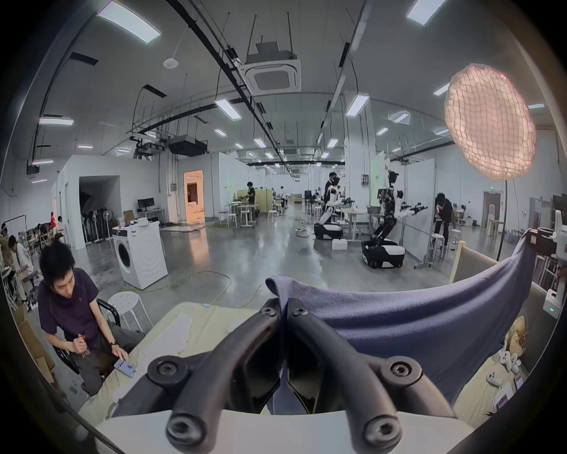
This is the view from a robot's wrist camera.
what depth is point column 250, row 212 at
20.2 feet
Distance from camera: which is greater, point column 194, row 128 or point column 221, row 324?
point column 194, row 128
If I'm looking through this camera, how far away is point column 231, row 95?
11.9 feet
